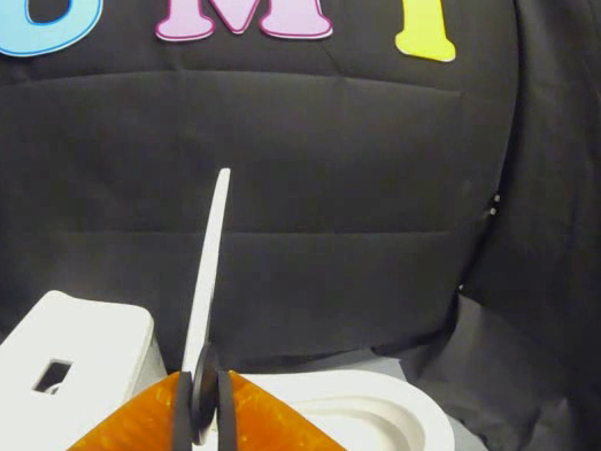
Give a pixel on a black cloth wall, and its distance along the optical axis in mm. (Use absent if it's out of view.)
<197, 139>, 800 mm

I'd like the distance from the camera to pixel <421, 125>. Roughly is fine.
906 mm

